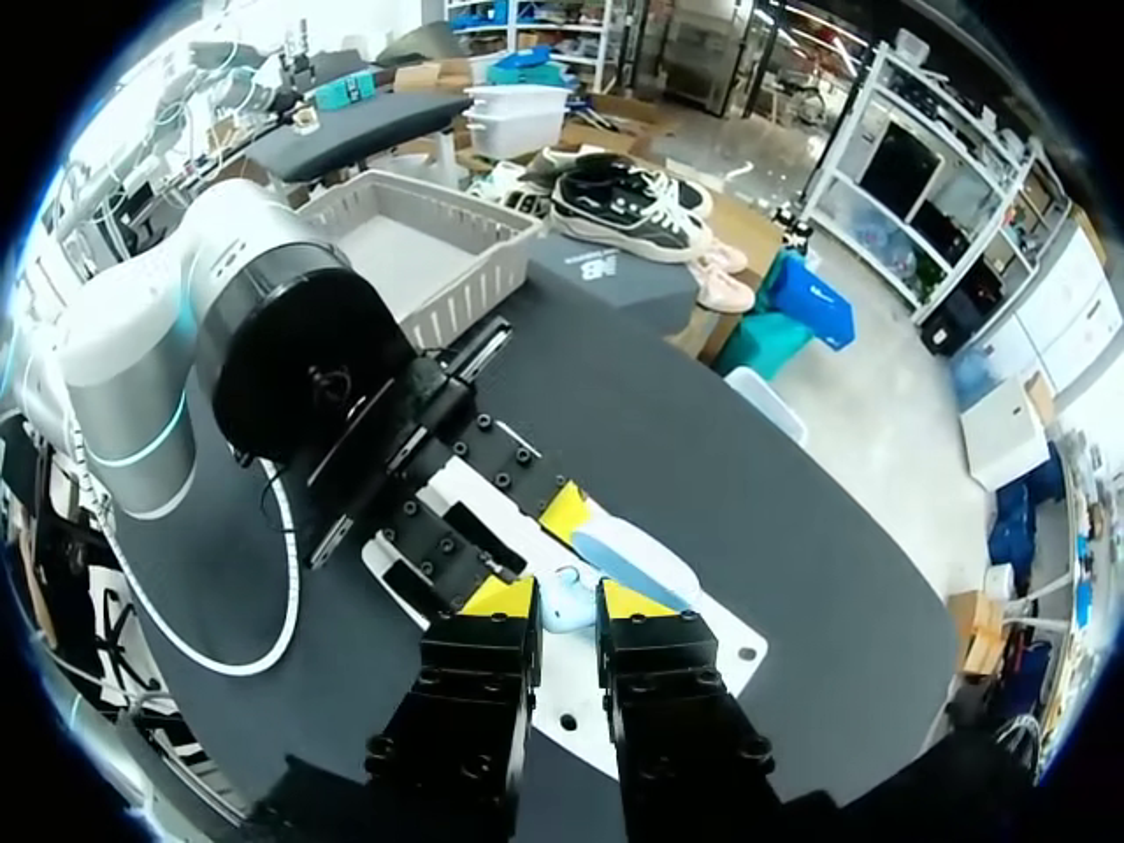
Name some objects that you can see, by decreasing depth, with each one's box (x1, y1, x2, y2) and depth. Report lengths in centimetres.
white plastic bin: [465, 109, 566, 160]; 113.7 cm
white plastic bin: [725, 367, 808, 448]; 104.2 cm
pink shoe: [706, 237, 748, 276]; 75.2 cm
pink shoe: [688, 255, 755, 314]; 69.5 cm
black sneaker: [523, 148, 713, 220]; 60.9 cm
black sneaker: [550, 170, 713, 263]; 52.9 cm
gray plastic basket: [299, 172, 543, 349]; 39.7 cm

